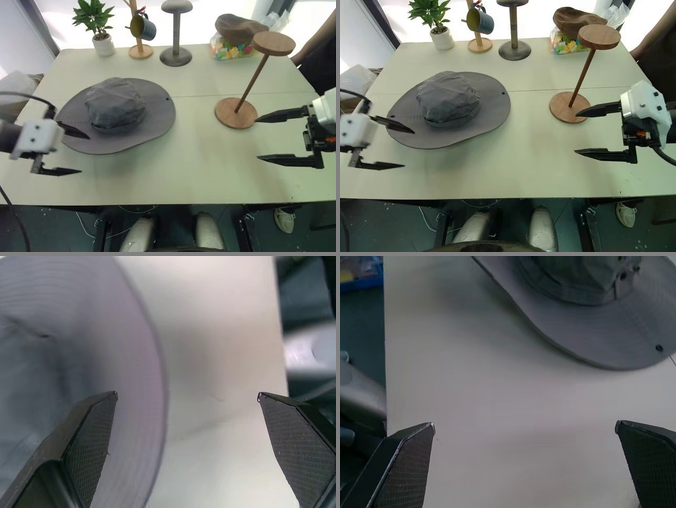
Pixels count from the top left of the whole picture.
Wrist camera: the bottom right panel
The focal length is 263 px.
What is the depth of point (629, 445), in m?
0.093
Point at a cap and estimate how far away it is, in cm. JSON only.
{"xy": [597, 296], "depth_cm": 26.3}
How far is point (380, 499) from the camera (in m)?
0.059
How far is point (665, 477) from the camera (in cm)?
7.3
